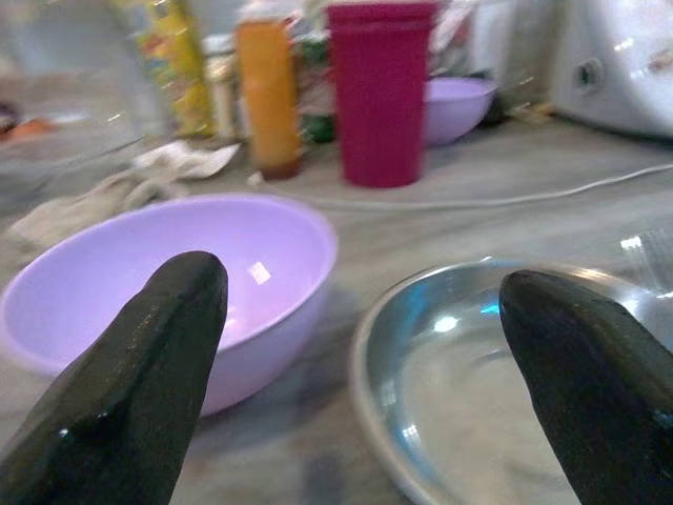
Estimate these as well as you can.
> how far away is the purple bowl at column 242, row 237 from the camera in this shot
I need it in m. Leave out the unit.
0.247
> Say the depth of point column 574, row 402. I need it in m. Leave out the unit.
0.073
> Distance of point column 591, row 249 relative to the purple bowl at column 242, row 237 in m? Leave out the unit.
0.237
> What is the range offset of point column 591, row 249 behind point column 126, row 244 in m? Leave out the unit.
0.062
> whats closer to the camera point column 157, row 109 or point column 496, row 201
point column 496, row 201
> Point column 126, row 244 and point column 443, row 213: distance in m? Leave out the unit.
0.244
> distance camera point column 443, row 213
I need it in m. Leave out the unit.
0.362
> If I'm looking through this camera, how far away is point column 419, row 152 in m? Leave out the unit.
0.414
